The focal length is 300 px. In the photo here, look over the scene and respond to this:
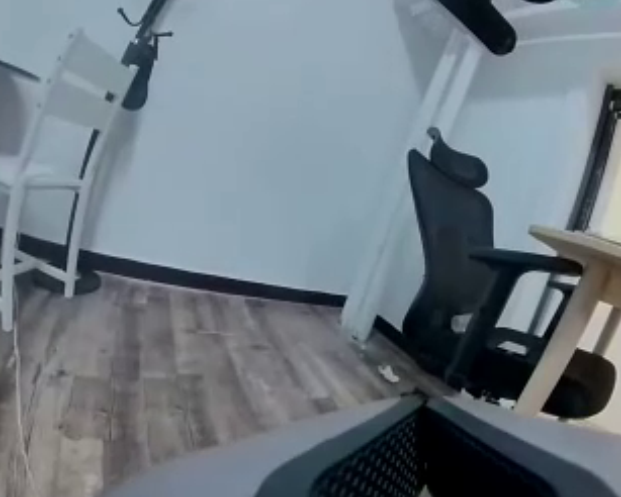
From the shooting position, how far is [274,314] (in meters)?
1.70

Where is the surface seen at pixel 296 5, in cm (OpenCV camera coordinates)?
(-16.4, -127.2, 143.3)

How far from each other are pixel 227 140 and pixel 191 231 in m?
0.48

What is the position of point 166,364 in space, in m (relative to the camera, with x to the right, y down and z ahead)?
(-0.483, 0.367, 1.004)

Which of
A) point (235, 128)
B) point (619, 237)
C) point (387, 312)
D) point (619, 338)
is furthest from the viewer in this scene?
point (387, 312)

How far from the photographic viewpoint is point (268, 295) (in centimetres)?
187.0

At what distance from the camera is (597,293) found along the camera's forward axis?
13.42 inches

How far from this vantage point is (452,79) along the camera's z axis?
1.44 meters

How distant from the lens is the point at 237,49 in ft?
4.67

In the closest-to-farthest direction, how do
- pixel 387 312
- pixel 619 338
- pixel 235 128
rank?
pixel 619 338, pixel 235 128, pixel 387 312

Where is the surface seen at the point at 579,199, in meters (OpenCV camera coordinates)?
(1.271, -0.256, 1.083)

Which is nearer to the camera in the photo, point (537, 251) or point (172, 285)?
point (537, 251)

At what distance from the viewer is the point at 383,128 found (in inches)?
72.57

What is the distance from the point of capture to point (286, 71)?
1.54 metres

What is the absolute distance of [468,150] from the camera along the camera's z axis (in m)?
1.50

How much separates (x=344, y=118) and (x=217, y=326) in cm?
129.0

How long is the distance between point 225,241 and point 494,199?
1398 mm

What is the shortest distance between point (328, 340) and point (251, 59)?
4.774 ft

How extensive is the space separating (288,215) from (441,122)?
986 millimetres

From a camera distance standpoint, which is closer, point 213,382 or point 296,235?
point 213,382

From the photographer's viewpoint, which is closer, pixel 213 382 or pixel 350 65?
pixel 213 382

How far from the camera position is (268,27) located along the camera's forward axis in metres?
1.43

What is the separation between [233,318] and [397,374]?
31.99 inches
